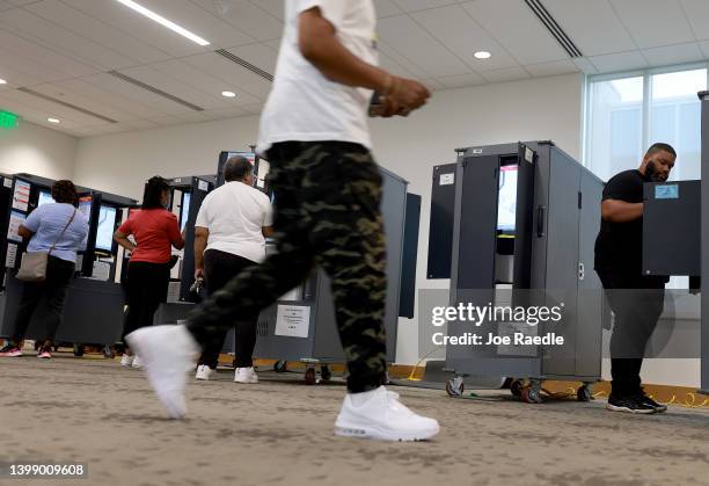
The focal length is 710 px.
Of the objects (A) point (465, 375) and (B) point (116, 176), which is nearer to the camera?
(A) point (465, 375)

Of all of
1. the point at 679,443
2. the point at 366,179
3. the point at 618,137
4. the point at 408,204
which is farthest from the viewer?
the point at 618,137

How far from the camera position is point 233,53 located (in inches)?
293

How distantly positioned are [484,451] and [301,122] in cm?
86

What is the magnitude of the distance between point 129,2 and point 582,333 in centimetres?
486

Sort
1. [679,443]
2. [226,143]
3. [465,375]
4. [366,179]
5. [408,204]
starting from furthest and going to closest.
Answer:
[226,143] > [408,204] > [465,375] > [679,443] > [366,179]

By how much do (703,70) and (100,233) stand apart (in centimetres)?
596

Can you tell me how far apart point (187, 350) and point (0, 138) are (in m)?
10.00

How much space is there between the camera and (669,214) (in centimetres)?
327

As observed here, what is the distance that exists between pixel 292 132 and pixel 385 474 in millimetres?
765

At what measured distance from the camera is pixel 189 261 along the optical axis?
5.42 m

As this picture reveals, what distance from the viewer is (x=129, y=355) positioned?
16.1 feet

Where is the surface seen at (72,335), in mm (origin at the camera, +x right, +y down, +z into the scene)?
(-2503, 822, 6309)

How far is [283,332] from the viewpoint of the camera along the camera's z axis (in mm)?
4664

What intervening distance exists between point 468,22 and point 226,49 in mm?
2535

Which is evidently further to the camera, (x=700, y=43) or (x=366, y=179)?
(x=700, y=43)

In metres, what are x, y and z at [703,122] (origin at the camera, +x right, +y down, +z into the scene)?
(1.50, -0.52, 3.06)

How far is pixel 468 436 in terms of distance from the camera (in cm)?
193

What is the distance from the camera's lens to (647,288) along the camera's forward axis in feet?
11.8

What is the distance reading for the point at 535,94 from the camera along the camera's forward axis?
7.47 meters

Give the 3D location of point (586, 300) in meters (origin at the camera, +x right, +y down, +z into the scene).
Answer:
(1.55, 0.39, 4.76)

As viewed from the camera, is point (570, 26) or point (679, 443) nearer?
point (679, 443)

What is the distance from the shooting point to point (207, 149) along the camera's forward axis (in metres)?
9.73
